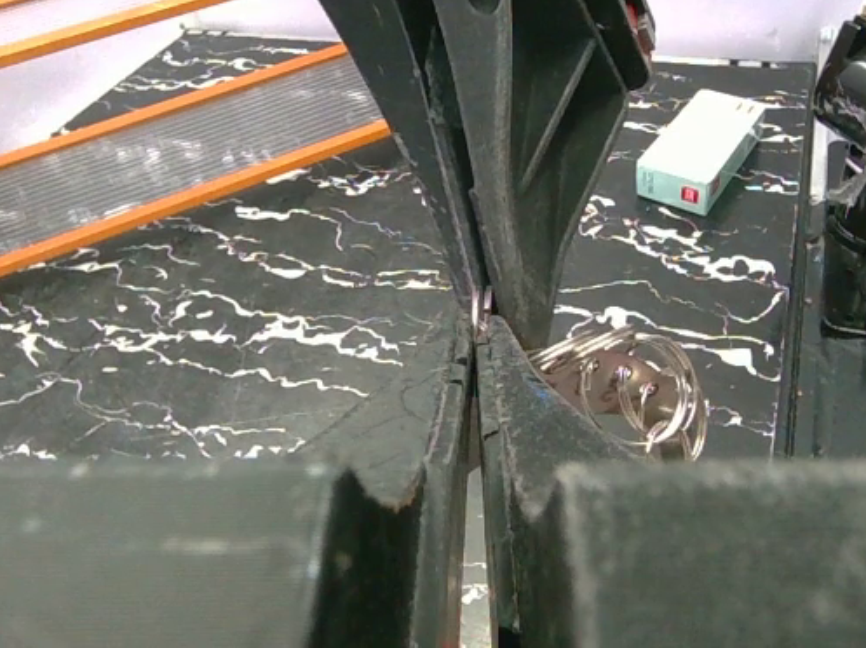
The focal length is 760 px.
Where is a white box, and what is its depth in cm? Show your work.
Location: (703, 152)
Edges: (666, 124), (736, 174)
Size in the image = √((736 - 666)² + (174 - 124)²) = 86 px
True size ≈ 6.4 cm
Depth = focal length × true size / size in the image = 760 × 6.4 / 86 = 56.6 cm
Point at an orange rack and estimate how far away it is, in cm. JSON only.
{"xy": [108, 145], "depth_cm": 70.4}
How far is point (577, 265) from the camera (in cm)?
51.9
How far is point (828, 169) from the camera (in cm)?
55.1
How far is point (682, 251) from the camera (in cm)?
51.7
